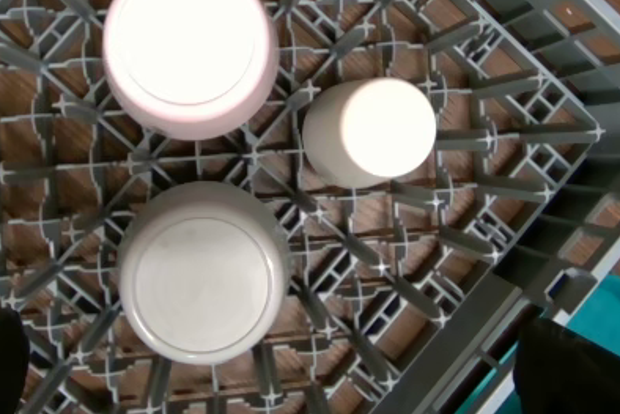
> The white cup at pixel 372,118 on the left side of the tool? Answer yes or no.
No.
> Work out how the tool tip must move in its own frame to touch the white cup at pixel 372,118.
5.6 cm to the right; 3.6 cm down; 20.0 cm forward.
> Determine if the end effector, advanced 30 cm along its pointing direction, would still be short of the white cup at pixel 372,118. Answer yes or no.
No.
